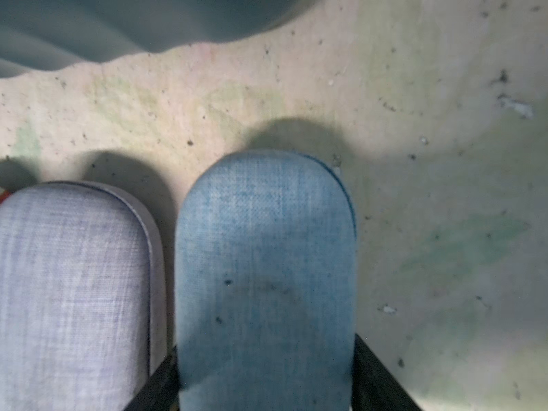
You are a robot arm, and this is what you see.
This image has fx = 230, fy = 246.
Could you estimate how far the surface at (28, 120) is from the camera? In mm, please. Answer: 105 millimetres.
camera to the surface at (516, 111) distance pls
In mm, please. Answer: 80 millimetres.
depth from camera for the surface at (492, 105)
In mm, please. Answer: 81 millimetres.
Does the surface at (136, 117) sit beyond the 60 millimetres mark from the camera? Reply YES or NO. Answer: YES.
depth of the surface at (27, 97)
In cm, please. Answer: 10.3 centimetres.
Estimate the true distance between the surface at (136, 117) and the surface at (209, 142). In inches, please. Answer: 1.4 inches.
